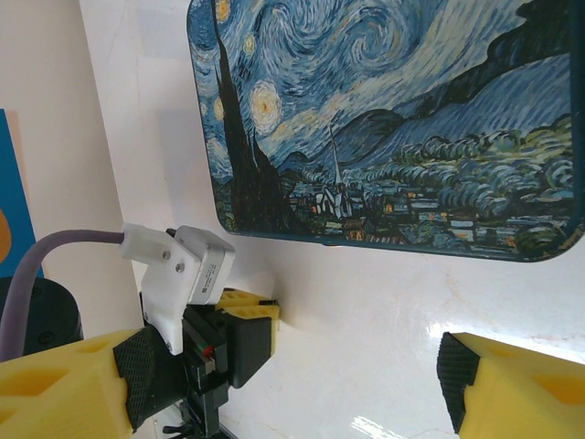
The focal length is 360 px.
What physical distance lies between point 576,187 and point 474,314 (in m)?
0.12

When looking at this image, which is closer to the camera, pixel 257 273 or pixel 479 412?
pixel 479 412

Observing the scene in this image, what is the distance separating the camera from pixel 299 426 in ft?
1.07

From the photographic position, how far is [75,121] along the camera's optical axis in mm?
656

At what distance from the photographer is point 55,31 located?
2.093 ft

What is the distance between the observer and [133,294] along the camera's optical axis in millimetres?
717

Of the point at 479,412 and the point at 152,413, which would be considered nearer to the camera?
the point at 479,412

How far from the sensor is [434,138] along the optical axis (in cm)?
10.5

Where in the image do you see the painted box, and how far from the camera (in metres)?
[384, 119], 0.116 metres

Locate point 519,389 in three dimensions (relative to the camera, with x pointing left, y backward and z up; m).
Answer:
(-0.041, -0.064, -0.030)

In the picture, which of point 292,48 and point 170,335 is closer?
point 292,48

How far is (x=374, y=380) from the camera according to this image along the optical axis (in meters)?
0.24

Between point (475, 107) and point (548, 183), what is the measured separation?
0.03 metres

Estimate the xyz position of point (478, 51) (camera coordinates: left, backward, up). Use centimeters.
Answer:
(-4.8, -9.1, 4.3)

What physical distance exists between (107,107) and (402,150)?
60.2 centimetres

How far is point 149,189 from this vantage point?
1.658ft

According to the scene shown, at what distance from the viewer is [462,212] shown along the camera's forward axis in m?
0.10
